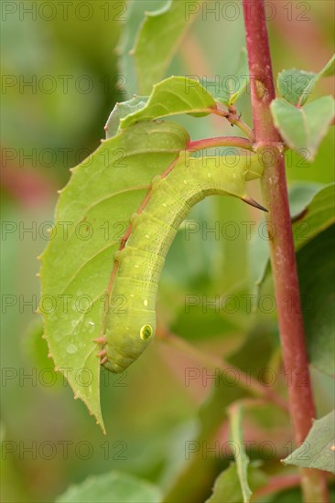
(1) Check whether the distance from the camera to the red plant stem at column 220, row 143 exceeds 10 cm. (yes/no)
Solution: yes
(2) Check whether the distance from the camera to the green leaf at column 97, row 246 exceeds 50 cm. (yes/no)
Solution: no
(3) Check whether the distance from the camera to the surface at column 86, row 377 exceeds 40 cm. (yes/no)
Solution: no
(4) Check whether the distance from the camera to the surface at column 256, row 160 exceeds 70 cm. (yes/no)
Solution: no
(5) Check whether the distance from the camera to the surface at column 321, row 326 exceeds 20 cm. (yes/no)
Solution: yes
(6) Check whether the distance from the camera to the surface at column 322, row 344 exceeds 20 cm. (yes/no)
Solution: yes
